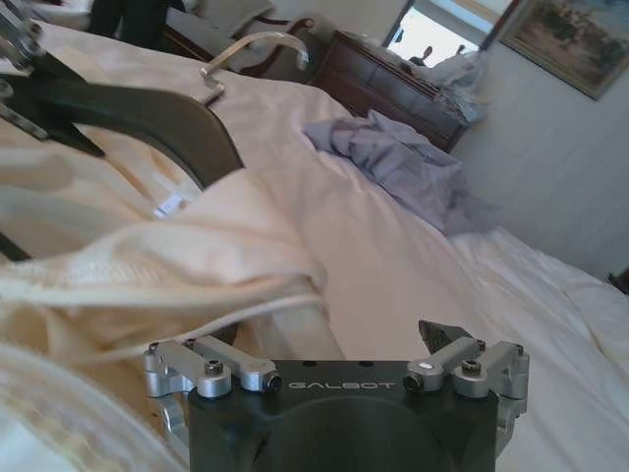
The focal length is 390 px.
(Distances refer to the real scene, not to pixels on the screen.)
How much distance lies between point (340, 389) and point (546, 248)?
134.80 inches

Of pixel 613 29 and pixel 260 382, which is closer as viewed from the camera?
pixel 260 382

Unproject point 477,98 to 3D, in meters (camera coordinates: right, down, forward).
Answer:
(1.141, -0.959, 2.627)

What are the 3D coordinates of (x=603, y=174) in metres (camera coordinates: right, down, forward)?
(2.109, -0.461, 2.748)

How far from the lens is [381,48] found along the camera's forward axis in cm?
281.8

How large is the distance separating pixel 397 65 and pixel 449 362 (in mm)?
2892

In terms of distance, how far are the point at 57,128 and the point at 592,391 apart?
0.66m

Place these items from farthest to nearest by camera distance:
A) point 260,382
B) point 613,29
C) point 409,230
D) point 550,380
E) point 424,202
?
1. point 613,29
2. point 424,202
3. point 409,230
4. point 550,380
5. point 260,382

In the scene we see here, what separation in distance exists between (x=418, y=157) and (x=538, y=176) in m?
2.54

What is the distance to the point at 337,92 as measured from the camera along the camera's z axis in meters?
2.83

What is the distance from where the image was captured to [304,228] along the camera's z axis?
1.573 feet

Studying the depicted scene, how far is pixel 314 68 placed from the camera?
3077 millimetres

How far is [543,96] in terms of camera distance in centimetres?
276.6

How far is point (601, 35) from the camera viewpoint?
255.3cm

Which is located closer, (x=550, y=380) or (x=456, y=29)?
(x=550, y=380)

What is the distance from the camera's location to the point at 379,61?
2665 millimetres

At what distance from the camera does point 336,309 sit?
0.38m
